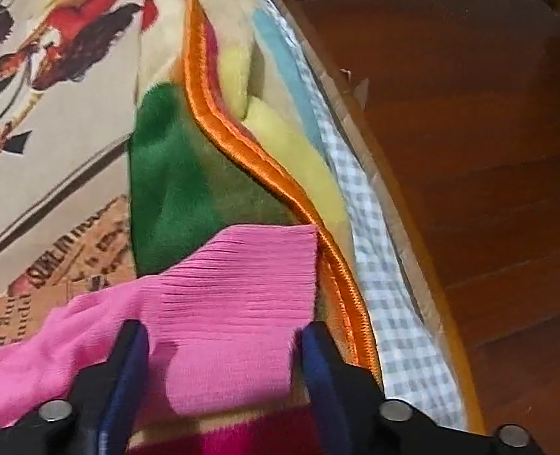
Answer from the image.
- Could you estimate how far the wooden floor at (x=500, y=126) is from the camera? Roughly is fine.
- 97 centimetres
- As seen in the photo, which lies farther from the camera: the surface at (x=31, y=249) or the checked sheet at (x=374, y=259)?
- the checked sheet at (x=374, y=259)
- In the actual world, the wooden floor at (x=500, y=126) is how far from the checked sheet at (x=374, y=259)? Roughly is fine.
- 93 centimetres
- Need the farther of the surface at (x=351, y=446) and the surface at (x=4, y=207) from the camera.
- the surface at (x=4, y=207)
- I need the actual distance from the surface at (x=133, y=44) to the surface at (x=0, y=227), not the on-screen one. Roughly is fine.
- 13 centimetres
- Hey, which is nearer the camera, the surface at (x=133, y=44) or the surface at (x=58, y=404)?
- the surface at (x=58, y=404)
- am i right that the surface at (x=389, y=411) is further from camera than the surface at (x=0, y=227)
Yes or no?
- no
